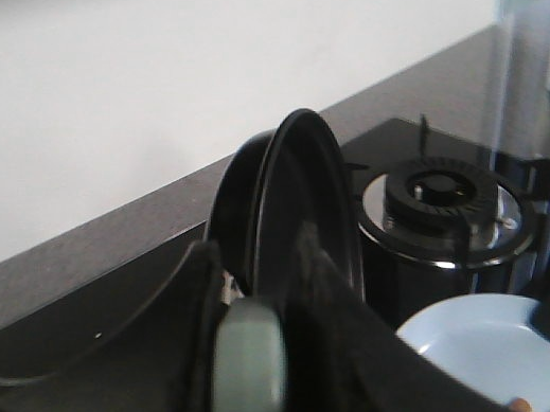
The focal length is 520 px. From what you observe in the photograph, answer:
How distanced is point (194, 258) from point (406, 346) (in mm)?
49

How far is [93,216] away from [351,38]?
443 mm

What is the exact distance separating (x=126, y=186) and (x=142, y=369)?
22.38 inches

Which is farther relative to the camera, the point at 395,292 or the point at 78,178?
the point at 78,178

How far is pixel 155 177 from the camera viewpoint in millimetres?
632

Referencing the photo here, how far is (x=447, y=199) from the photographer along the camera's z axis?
526 mm

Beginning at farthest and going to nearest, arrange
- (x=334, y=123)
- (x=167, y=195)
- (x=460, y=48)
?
(x=460, y=48) → (x=334, y=123) → (x=167, y=195)

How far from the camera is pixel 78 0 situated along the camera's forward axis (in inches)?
19.10

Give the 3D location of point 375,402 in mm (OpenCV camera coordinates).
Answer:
(12, 23, 65)

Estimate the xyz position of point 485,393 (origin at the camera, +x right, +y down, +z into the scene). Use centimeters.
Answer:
(13.2, 11.7, 34.3)

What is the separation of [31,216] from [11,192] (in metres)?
0.037

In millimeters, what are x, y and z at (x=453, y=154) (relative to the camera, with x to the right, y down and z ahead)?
(225, -66, 660)

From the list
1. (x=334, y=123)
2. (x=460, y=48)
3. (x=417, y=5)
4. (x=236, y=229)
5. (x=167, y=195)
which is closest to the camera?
(x=236, y=229)

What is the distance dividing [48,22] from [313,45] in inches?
14.17

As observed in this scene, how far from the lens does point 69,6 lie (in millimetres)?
482

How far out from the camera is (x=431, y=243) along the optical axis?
49.7cm

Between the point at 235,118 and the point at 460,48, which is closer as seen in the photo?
the point at 235,118

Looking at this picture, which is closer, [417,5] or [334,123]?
[334,123]

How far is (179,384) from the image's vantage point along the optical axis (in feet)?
0.212

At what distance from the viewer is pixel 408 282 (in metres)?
0.475

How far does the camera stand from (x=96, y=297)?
503 millimetres

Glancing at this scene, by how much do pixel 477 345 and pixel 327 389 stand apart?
0.304 metres

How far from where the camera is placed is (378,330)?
85mm
